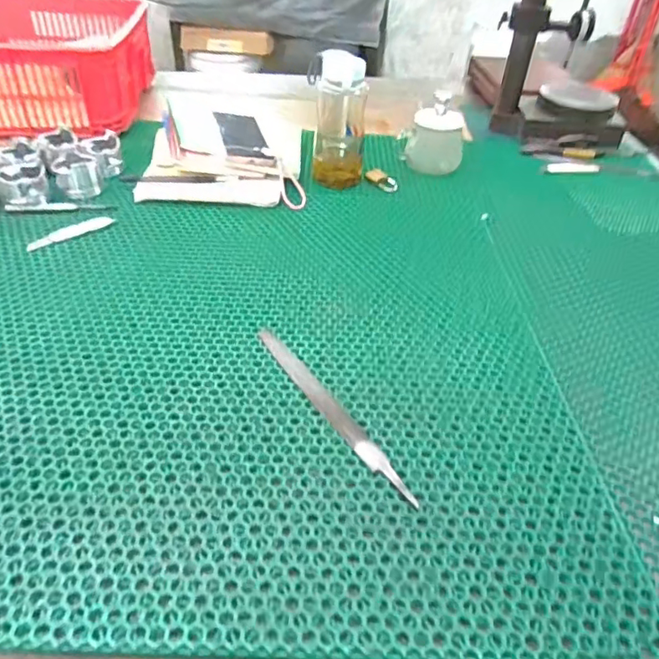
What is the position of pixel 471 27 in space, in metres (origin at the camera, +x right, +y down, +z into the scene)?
(0.593, -1.264, 2.265)

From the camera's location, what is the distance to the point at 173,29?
83.58 inches

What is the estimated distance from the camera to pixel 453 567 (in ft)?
1.26

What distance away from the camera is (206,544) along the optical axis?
390 mm

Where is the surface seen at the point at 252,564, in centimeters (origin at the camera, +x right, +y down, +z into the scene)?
(-5.4, 16.5, 38.0)

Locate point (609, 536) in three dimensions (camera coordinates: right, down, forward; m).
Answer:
(0.211, 0.156, 0.409)

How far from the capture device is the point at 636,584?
380 millimetres

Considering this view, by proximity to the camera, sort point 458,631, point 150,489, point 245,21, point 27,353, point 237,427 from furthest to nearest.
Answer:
point 245,21 > point 27,353 > point 237,427 > point 150,489 > point 458,631

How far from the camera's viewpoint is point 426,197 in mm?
844

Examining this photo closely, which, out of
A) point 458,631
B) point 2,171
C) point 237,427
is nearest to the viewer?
point 458,631

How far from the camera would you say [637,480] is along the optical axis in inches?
17.94

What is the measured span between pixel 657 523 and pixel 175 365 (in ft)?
1.43

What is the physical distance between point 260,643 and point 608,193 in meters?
0.82

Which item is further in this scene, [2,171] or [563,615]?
[2,171]

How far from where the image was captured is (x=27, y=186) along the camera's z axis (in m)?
0.73

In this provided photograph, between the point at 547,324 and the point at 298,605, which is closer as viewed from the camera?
the point at 298,605

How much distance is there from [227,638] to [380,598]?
0.10 metres

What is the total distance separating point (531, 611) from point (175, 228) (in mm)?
594

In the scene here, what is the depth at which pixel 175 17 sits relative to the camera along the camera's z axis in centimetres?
209.6

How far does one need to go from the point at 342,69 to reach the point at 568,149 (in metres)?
0.48

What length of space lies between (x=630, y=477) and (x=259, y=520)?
31.1cm

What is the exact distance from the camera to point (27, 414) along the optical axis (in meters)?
0.47

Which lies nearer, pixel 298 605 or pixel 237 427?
pixel 298 605
